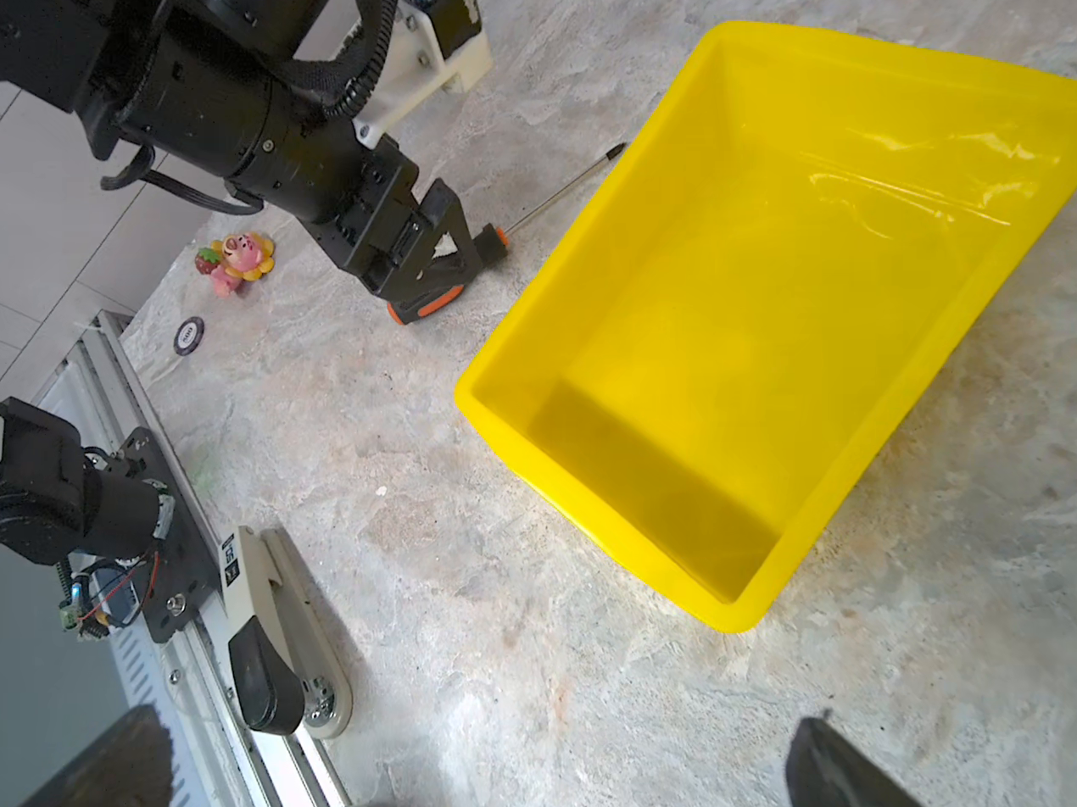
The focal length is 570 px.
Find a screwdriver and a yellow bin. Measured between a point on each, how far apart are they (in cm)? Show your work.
Screwdriver: at (577, 180), depth ≈ 41.9 cm
Yellow bin: at (842, 180), depth ≈ 31.9 cm
Gap across the image ≈ 14.1 cm
Depth gap = 41.9 - 31.9 = 10.0 cm
Straight-line distance = √(gap across the image² + depth gap²) = √(14.1² + 10.0²) = 17.3 cm
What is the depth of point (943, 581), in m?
0.25
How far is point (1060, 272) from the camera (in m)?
0.27
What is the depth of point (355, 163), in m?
0.32
